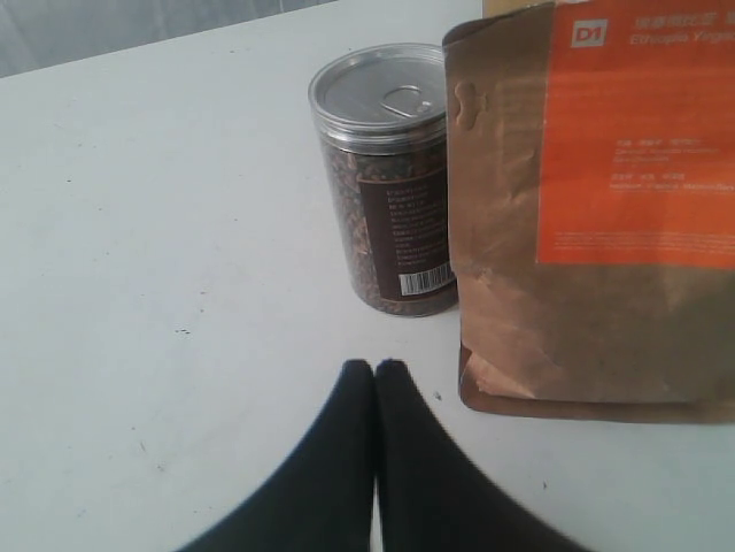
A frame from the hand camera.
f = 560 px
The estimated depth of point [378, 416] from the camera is 91 mm.
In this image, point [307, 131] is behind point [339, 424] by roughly 378 mm.
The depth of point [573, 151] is 173 mm.
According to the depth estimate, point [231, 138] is 475 mm from the camera.
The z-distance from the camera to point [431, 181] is 239 mm.
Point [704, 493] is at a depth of 219 mm.
